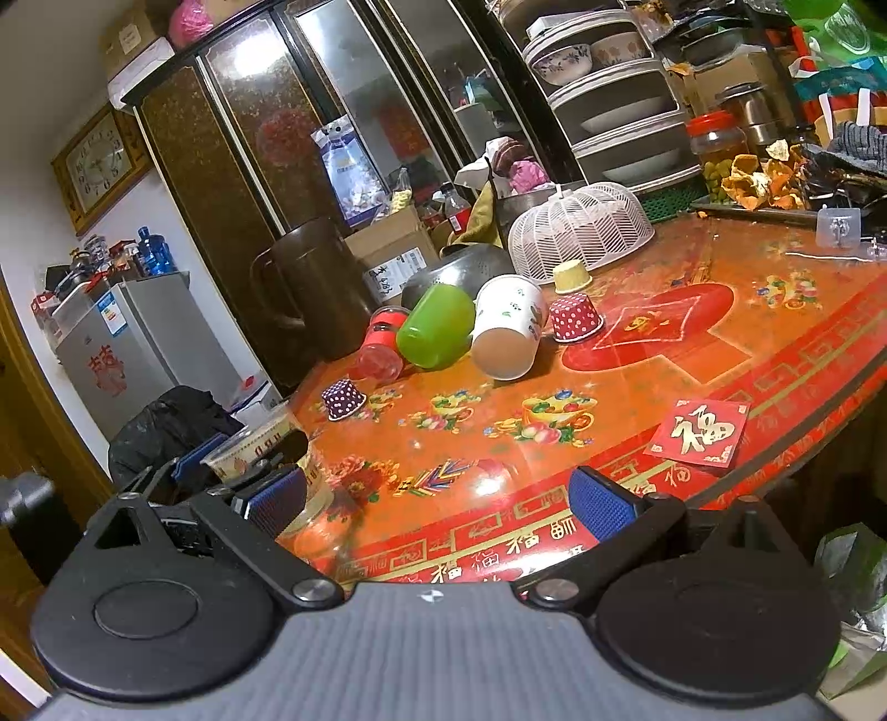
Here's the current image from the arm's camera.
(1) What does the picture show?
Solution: A gripper faces a table with a decorated red and orange covering, holding cups, small paper baking cups and a white mesh dome, with a cabinet and a fridge behind.
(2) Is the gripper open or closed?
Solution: The gripper is open.
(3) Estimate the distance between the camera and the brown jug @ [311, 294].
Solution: 28.7in.
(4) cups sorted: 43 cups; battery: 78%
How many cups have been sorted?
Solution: 43 cups have been sorted.
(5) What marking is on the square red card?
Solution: It has a large gold Chinese character on it.
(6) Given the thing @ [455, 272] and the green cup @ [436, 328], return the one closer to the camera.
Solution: The green cup.
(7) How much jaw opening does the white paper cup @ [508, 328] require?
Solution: 2.2in.
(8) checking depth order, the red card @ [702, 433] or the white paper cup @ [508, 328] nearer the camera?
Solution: The red card.
